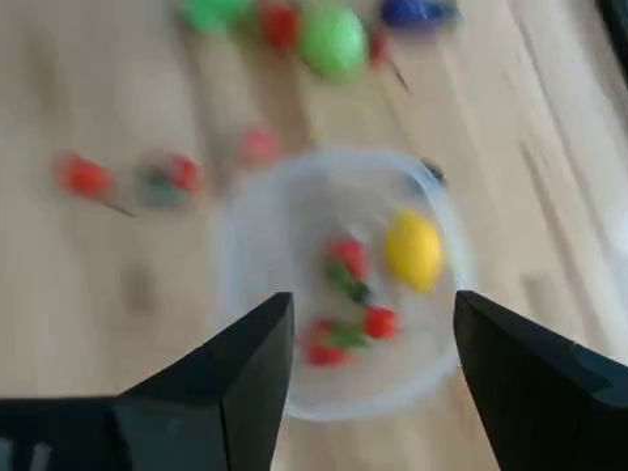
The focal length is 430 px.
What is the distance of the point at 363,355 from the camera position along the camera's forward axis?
31.9 centimetres

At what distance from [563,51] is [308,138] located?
0.919ft

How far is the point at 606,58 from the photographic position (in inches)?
16.22

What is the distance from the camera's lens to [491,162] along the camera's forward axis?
369 millimetres

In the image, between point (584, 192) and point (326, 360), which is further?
point (584, 192)

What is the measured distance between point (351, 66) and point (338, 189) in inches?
3.85

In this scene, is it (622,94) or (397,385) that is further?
(622,94)

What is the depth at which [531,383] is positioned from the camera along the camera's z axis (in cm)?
6.8

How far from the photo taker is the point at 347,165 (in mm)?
340

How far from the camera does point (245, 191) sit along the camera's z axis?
32.4cm

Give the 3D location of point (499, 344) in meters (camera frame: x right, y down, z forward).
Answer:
(0.036, 0.021, 0.080)

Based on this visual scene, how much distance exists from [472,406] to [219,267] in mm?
224

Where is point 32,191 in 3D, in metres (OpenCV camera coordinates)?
(-0.202, -0.032, 0.313)

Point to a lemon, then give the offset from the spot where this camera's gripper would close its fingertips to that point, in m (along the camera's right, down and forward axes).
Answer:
(414, 251), offset (0.053, -0.008, 0.180)

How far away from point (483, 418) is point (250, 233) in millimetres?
248

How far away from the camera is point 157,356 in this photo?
0.302m

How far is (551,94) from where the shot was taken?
1.291 ft

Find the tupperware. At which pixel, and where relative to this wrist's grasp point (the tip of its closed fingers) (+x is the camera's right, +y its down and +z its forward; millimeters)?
(255, 223), offset (-59, -28, 212)
